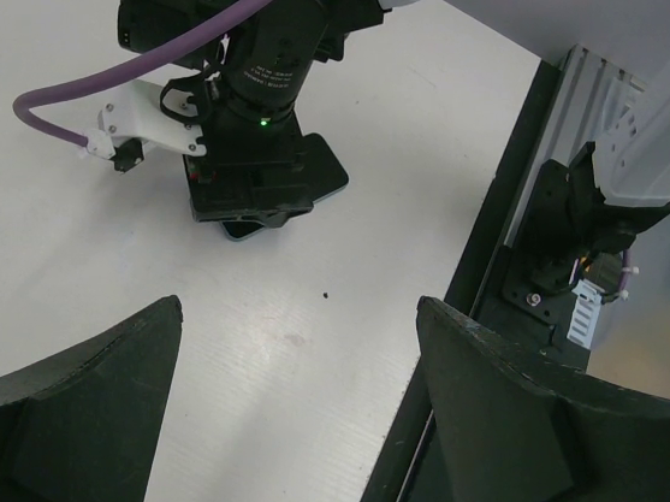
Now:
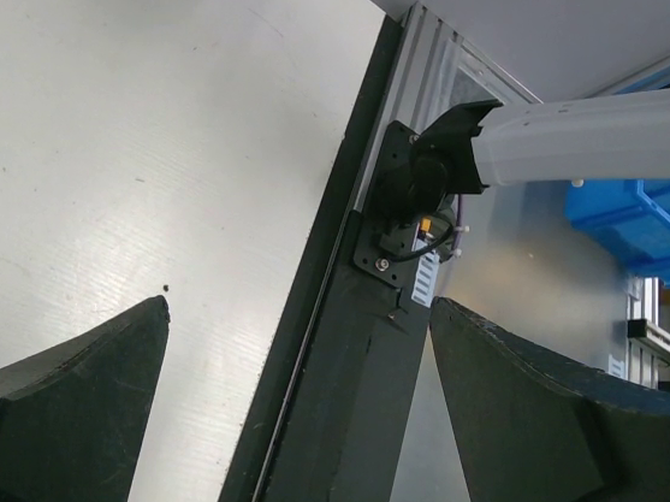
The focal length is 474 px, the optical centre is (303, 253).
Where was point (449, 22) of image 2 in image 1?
[613, 61]
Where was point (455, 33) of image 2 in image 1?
[621, 71]
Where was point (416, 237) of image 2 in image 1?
[575, 276]
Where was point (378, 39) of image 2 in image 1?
[532, 83]
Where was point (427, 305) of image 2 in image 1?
[584, 345]
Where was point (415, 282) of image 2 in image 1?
[572, 321]
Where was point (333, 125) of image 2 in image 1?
[484, 165]
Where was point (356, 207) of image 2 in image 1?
[506, 242]
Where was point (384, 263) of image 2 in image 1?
[535, 297]
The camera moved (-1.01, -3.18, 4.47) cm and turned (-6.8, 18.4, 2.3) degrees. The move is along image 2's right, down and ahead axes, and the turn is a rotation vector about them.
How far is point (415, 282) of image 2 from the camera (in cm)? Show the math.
Match in image 1: (572, 321)
Lens distortion: small
With the camera's turn undone = (572, 321) rotated by (6.8, -18.4, -2.3) degrees = (396, 253)
Shift in y = 253 - 282 = -29 px
Pixels from centre = 253 - 253 = 0 px
Depth = (focal length · move down - pixels from centre · move ahead) / shift = (474 · (-3.18) - 0 · 4.47) / (-29) = (-1507.32 - 0) / (-29) = -1507.32 / (-29) = 52.0 cm
